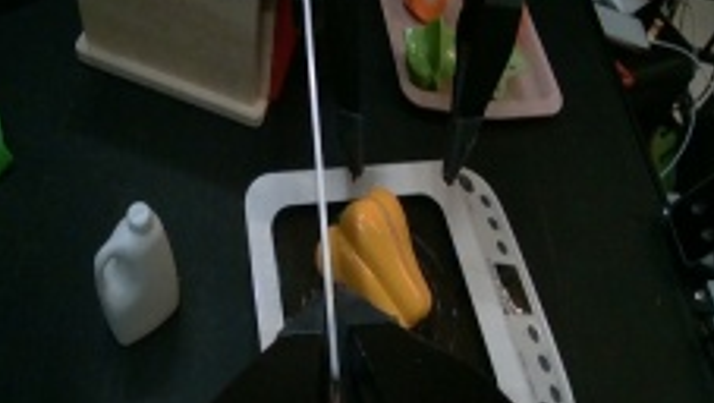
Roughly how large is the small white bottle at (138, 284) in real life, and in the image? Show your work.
True size ≈ 5.3 cm
Endpoints: (119, 225), (153, 330)
Size in the image = sqrt((153 - 119)^2 + (330 - 225)^2) = 110 px
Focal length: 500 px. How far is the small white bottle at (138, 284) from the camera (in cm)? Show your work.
Depth = focal length * true size / size in the image = 500 * 5.3 / 110 = 24.1 cm
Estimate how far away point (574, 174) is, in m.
0.377
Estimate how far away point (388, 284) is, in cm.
24.1
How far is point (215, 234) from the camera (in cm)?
31.2
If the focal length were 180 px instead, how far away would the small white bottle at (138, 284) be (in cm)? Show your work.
Depth = focal length * true size / size in the image = 180 * 5.3 / 110 = 8.7 cm
